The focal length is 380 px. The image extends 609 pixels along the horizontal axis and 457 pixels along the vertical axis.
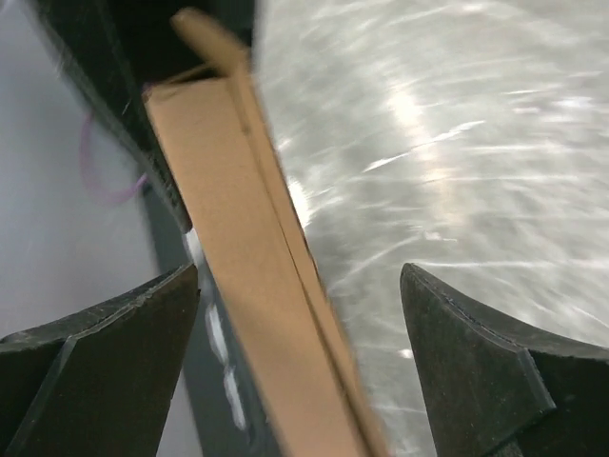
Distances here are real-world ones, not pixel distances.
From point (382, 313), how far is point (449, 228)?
0.324ft

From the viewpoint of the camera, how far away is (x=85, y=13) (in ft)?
0.38

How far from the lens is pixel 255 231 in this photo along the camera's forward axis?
13.6 cm

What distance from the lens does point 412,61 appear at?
0.38 metres

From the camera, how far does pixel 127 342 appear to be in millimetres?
92

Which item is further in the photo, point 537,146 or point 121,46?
point 537,146

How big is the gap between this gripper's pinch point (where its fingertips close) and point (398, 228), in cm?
22.0

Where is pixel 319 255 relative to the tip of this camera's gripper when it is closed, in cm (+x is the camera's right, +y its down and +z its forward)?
(1.3, 1.0, 21.9)

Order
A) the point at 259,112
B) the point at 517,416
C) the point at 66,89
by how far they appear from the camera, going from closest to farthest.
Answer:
the point at 517,416
the point at 259,112
the point at 66,89

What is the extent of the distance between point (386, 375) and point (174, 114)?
0.942 feet

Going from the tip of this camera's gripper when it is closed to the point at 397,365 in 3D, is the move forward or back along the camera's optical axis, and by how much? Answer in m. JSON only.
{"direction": "forward", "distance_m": 0.180}

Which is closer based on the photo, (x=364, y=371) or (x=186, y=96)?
(x=186, y=96)

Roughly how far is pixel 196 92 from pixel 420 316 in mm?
107

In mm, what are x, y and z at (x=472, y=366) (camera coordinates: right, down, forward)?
(35, 31, 82)

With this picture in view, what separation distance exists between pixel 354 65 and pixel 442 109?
0.349 ft

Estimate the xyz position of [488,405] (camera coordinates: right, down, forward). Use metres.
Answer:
(0.035, 0.036, 0.074)

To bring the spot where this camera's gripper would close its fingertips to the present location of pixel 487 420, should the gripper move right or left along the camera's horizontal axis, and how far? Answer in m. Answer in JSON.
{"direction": "right", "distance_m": 0.041}

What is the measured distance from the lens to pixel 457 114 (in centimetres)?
35.4

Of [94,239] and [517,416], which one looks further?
[94,239]

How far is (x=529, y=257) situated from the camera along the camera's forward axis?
0.32 meters

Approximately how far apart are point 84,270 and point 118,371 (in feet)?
1.39

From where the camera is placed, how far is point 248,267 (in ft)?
0.45

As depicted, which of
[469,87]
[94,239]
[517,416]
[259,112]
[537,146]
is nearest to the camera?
[517,416]

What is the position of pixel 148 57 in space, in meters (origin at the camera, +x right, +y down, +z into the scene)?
(-0.070, -0.073, 0.160)

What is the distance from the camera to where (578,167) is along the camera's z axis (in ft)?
1.04

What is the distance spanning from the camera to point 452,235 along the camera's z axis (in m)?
0.34
